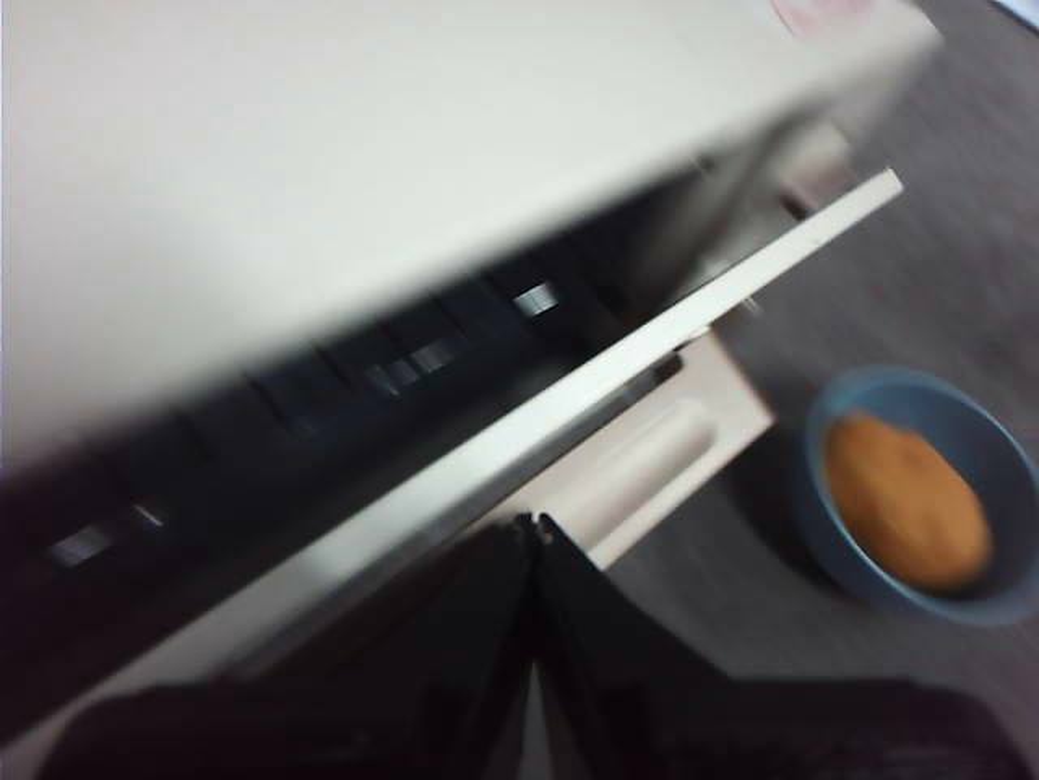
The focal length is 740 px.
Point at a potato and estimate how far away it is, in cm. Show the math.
Position in the image: (906, 504)
Endpoints: (830, 430), (977, 577)
Size in pixels = √((977 - 830)² + (577 - 430)²) = 208 px
Actual size ≈ 9.2 cm
Depth = focal length × actual size / size in pixels = 740 × 9.2 / 208 = 32.7 cm
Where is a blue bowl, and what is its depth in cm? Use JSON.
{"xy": [918, 402], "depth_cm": 37.1}
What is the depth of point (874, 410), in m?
0.37
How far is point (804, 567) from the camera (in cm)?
35.7
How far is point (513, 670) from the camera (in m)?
0.10
